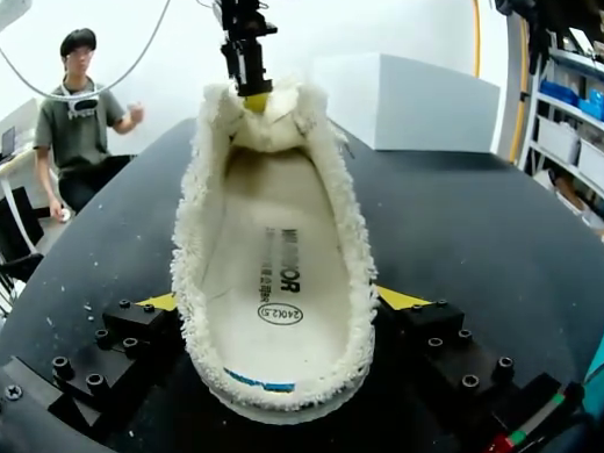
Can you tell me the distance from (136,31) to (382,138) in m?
1.592

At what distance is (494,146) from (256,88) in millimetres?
531

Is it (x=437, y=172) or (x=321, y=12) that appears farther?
(x=321, y=12)

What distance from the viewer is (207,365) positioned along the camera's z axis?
0.212 feet

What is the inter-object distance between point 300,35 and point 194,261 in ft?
4.836

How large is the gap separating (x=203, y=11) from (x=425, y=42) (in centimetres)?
139.5

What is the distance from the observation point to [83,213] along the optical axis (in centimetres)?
19.1

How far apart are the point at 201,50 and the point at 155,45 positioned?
314mm

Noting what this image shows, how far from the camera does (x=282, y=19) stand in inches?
39.68

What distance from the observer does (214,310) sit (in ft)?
0.292

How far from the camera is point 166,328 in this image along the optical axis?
0.245ft

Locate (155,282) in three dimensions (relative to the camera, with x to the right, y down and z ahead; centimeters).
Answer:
(-9.1, 3.7, 13.1)

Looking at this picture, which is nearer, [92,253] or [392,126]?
[92,253]

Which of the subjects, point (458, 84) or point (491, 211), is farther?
point (458, 84)

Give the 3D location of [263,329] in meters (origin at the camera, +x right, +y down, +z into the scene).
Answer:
(-0.014, 0.039, 0.087)

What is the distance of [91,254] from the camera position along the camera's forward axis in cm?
14.3

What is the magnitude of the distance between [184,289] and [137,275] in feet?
0.275

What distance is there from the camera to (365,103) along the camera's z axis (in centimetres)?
32.7

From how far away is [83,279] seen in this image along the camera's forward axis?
0.398 feet

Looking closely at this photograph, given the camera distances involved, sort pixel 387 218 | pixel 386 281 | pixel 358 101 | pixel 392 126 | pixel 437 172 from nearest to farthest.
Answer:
pixel 386 281
pixel 387 218
pixel 437 172
pixel 392 126
pixel 358 101

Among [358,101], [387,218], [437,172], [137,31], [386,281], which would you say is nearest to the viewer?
[386,281]

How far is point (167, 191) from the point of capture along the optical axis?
22.9 cm

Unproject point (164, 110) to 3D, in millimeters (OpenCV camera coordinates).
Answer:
(-837, -694, 1207)
